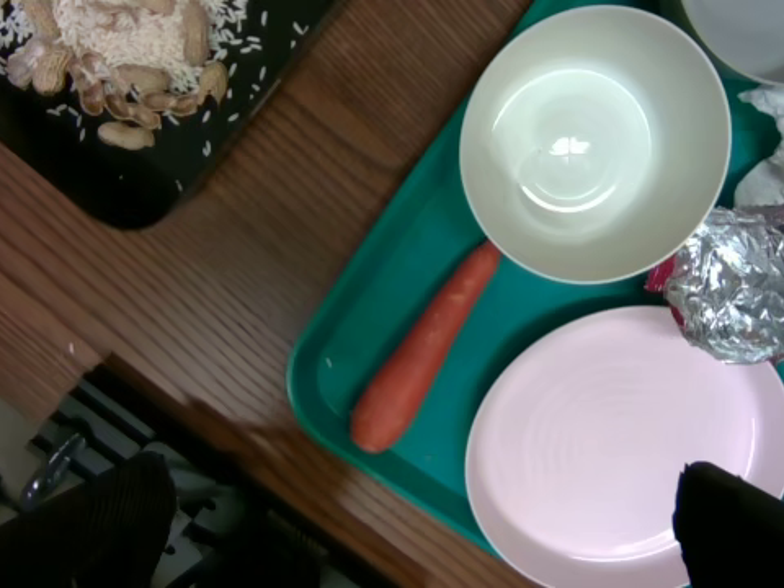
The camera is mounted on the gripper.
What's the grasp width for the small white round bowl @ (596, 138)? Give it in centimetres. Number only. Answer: 11.9
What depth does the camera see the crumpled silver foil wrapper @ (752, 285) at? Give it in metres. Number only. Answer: 0.251
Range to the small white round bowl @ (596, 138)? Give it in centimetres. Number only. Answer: 27.3
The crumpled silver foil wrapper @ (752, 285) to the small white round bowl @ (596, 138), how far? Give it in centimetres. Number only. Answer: 10.4
